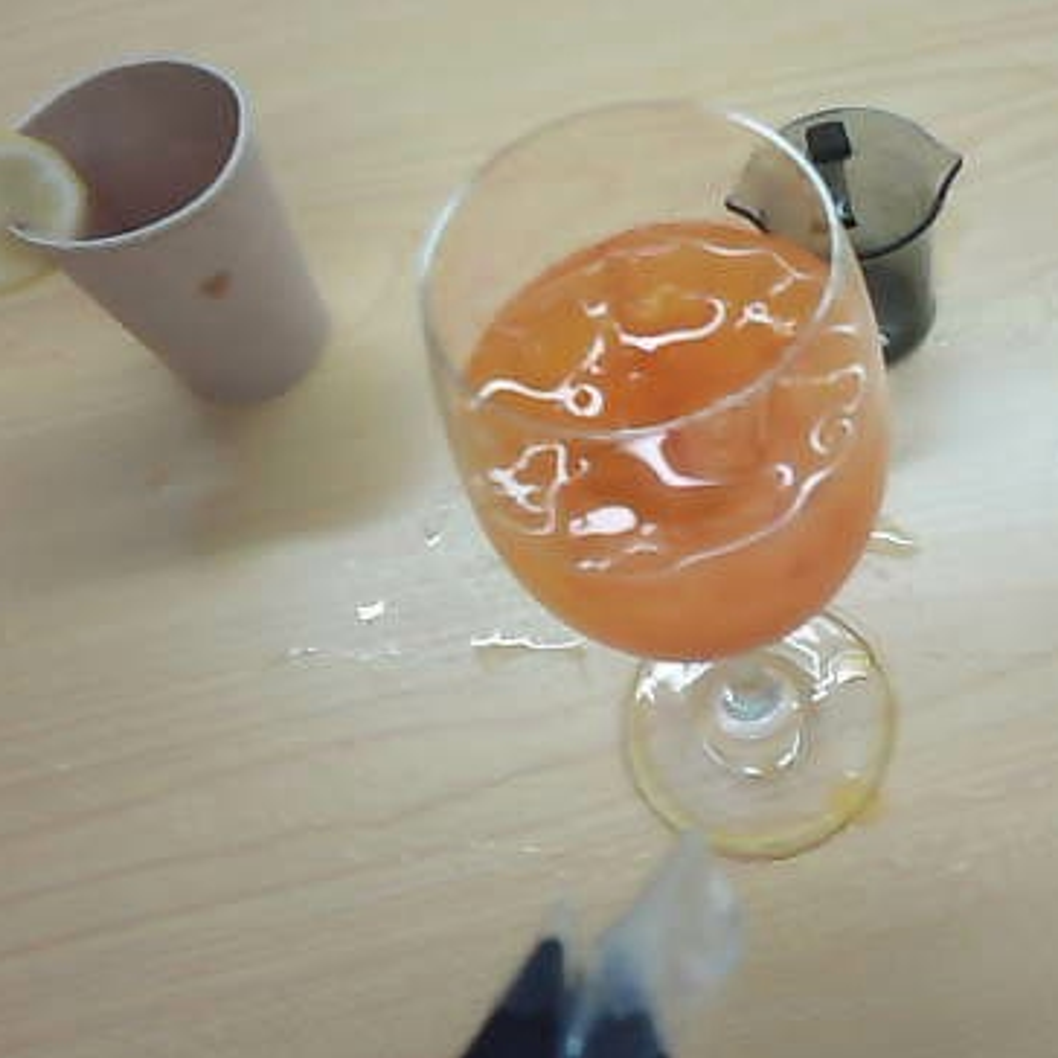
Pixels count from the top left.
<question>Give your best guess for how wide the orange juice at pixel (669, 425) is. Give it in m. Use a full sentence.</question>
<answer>The estimated width of the orange juice at pixel (669, 425) is 0.071 meters.</answer>
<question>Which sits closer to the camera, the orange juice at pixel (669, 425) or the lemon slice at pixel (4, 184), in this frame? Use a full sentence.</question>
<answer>In this photo, of the orange juice at pixel (669, 425) and the lemon slice at pixel (4, 184), the one closer to the camera is the orange juice.</answer>
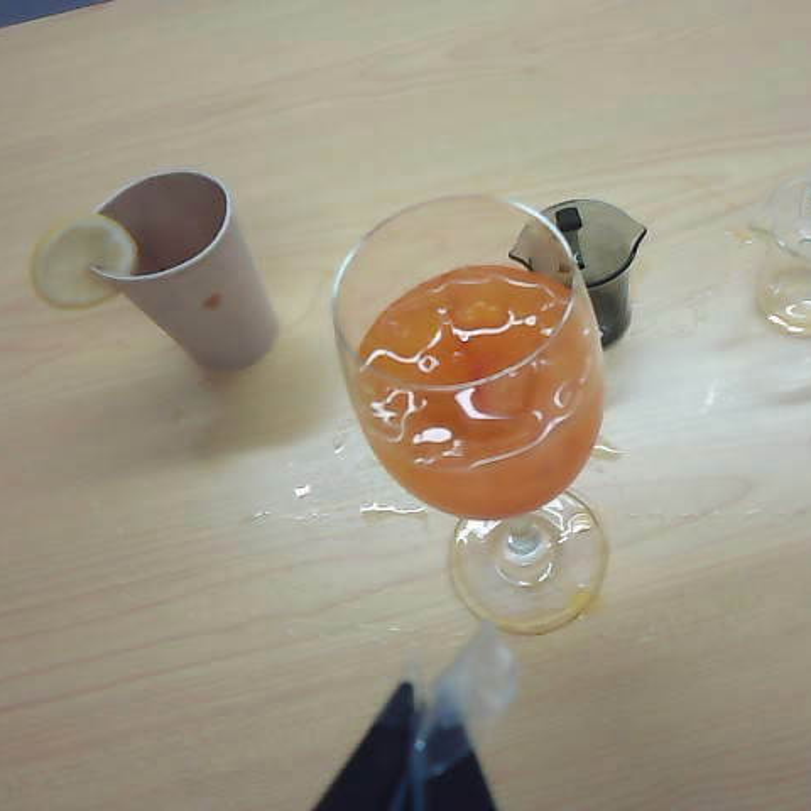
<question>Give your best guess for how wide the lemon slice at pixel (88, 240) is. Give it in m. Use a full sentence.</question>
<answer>The estimated width of the lemon slice at pixel (88, 240) is 0.048 meters.</answer>
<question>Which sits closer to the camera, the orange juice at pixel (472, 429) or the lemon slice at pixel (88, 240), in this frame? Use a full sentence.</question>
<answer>In this photo, of the orange juice at pixel (472, 429) and the lemon slice at pixel (88, 240), the one closer to the camera is the orange juice.</answer>
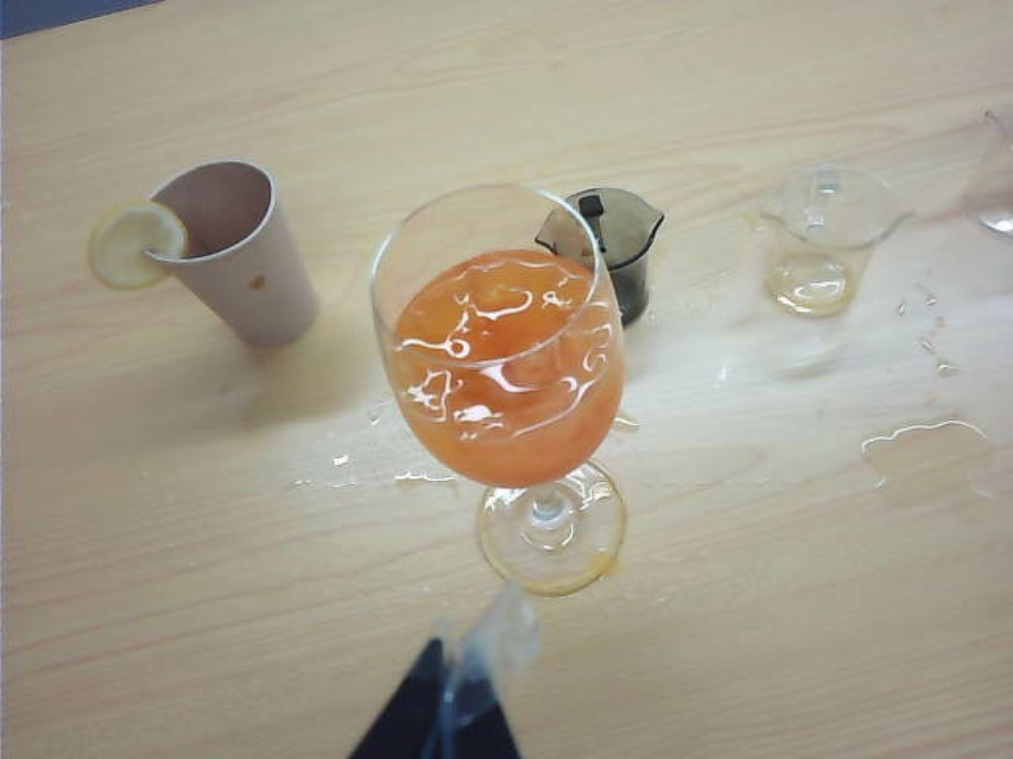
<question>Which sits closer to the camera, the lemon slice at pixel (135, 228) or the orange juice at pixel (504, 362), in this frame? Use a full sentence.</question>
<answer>In this photo, of the lemon slice at pixel (135, 228) and the orange juice at pixel (504, 362), the one closer to the camera is the orange juice.</answer>
